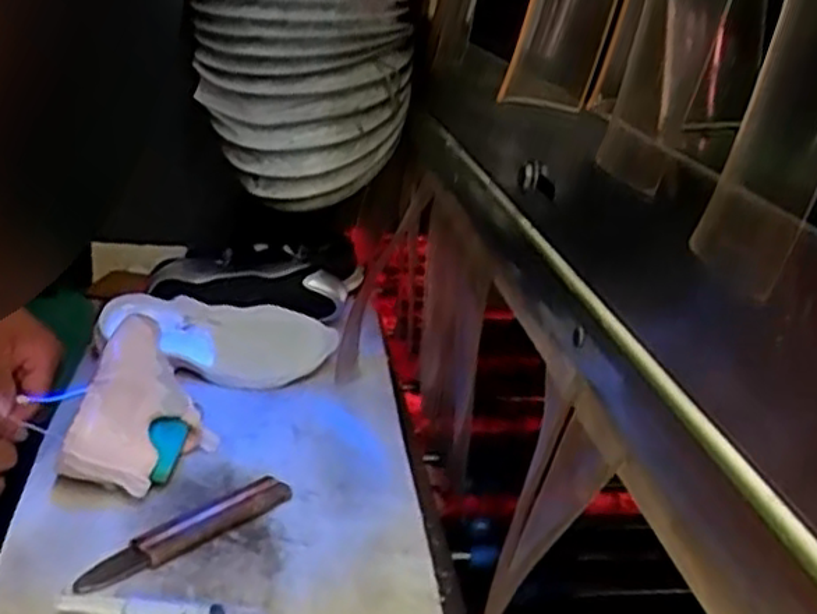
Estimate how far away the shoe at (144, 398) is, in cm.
67.8
